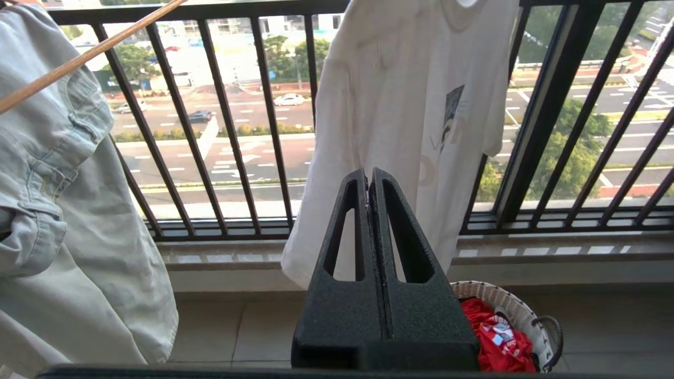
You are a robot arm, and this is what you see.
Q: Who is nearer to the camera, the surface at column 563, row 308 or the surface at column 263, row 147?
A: the surface at column 263, row 147
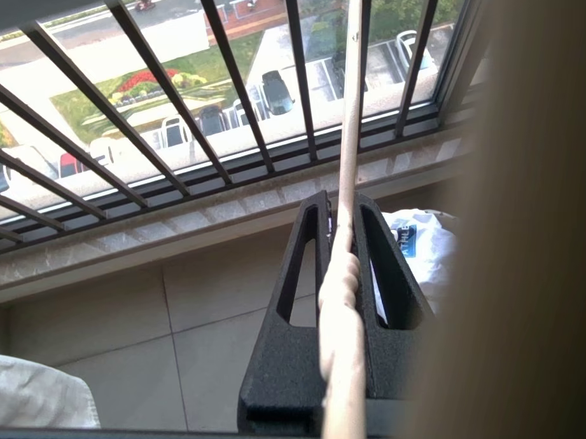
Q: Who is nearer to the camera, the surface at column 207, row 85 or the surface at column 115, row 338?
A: the surface at column 207, row 85
